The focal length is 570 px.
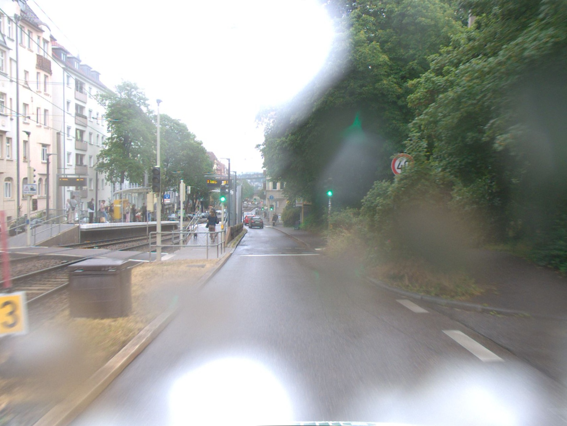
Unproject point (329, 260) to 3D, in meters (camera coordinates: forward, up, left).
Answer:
(20.41, -1.60, -1.66)

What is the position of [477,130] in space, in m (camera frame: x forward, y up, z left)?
(12.45, 1.74, -4.27)

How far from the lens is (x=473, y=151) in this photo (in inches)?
498

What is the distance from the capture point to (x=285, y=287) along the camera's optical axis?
12.8m

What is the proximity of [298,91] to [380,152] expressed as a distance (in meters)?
5.16

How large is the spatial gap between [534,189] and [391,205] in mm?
6641

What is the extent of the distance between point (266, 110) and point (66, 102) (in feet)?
127

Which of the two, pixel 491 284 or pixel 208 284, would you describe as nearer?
pixel 491 284

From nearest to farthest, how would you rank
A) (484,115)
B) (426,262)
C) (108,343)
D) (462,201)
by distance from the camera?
1. (108,343)
2. (426,262)
3. (484,115)
4. (462,201)

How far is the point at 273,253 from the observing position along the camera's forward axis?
25.9 meters

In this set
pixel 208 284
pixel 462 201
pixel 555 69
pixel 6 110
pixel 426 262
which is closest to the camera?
pixel 555 69

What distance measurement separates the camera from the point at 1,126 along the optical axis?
46830 mm

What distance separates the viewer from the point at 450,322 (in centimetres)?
812

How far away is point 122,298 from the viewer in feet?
27.8

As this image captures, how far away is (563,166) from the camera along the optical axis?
12367mm

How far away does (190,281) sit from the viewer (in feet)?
44.5

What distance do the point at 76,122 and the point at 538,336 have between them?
220 feet

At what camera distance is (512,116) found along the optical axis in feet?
29.4

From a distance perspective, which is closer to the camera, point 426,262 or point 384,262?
point 426,262

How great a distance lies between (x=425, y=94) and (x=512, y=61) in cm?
500

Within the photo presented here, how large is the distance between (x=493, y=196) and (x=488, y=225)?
948 millimetres

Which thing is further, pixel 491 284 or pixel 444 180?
pixel 444 180

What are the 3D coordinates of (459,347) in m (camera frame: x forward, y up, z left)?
(6.66, -1.50, -2.06)
